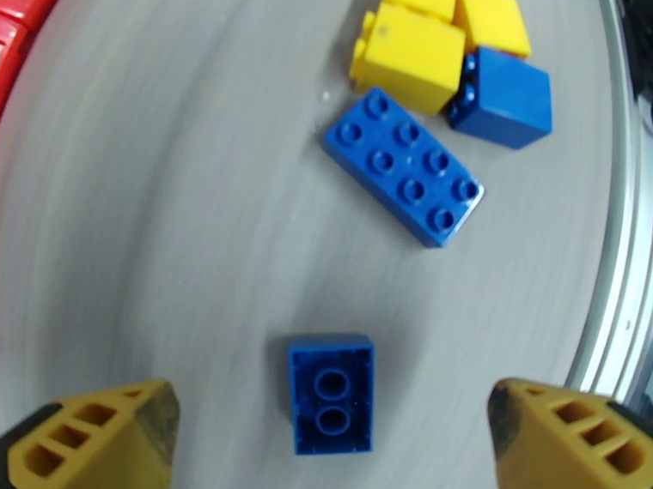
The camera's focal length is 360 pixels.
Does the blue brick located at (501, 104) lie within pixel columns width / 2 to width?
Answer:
yes
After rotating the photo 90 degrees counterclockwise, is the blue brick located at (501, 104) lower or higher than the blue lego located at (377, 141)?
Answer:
higher
